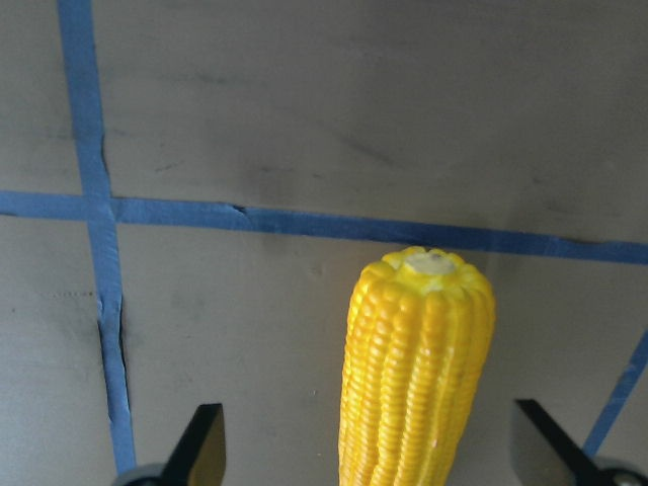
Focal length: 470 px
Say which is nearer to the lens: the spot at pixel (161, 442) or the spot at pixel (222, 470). the spot at pixel (222, 470)
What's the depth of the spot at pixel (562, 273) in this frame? 195 mm
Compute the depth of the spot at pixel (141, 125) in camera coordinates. 159 mm
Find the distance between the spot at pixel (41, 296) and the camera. 188 mm
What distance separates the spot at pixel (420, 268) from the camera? 159 mm
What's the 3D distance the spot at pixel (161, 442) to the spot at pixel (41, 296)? 94 mm
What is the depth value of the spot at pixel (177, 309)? 194 mm
